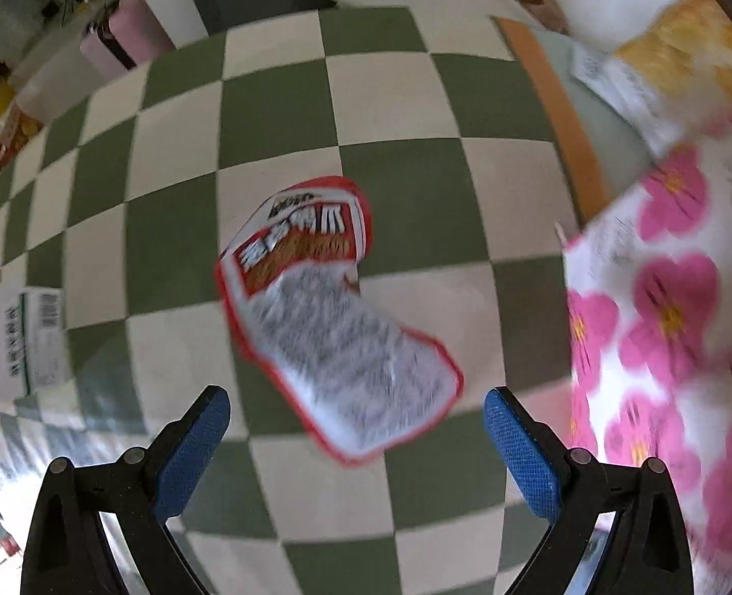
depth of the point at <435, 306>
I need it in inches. About 6.3 in.
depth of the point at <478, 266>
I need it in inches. About 6.3 in.
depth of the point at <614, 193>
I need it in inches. About 6.5 in.
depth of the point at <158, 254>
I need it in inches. About 6.1 in.
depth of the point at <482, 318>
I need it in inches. About 6.3 in.
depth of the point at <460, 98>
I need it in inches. About 6.5 in.
